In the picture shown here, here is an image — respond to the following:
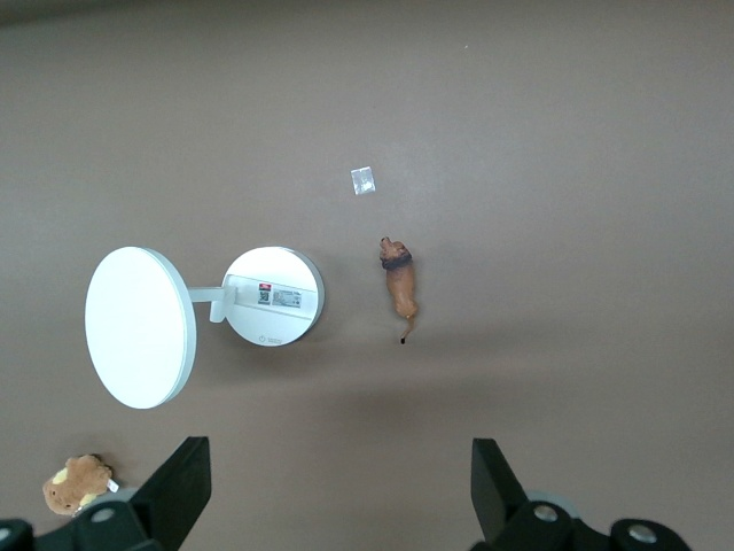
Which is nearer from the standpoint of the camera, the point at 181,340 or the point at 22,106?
the point at 181,340

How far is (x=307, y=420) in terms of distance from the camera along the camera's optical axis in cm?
56.4

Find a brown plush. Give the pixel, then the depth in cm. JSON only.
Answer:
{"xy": [79, 483], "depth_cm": 57.5}

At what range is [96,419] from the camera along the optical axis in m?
0.592

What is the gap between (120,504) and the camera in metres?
0.110

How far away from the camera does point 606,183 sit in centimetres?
50.8

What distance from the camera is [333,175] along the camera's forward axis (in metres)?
0.537

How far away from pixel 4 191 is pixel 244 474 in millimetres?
487

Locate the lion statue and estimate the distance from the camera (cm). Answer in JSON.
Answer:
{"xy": [400, 281], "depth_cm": 48.3}

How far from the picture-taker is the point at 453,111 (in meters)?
0.518

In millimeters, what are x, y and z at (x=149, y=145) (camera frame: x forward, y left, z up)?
(555, 278, 170)

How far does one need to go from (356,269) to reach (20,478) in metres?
0.551

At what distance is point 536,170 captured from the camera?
1.688ft

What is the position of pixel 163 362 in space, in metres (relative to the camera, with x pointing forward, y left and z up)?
(0.306, 0.143, -0.056)

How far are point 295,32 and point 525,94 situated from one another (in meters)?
0.281

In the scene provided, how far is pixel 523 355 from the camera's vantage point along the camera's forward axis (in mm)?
533

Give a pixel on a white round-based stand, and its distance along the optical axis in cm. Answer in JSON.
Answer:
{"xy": [273, 296], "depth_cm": 52.9}

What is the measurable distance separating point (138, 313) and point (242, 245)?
247mm

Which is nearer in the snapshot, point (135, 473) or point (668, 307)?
point (668, 307)

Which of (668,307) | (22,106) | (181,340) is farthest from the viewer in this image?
(22,106)
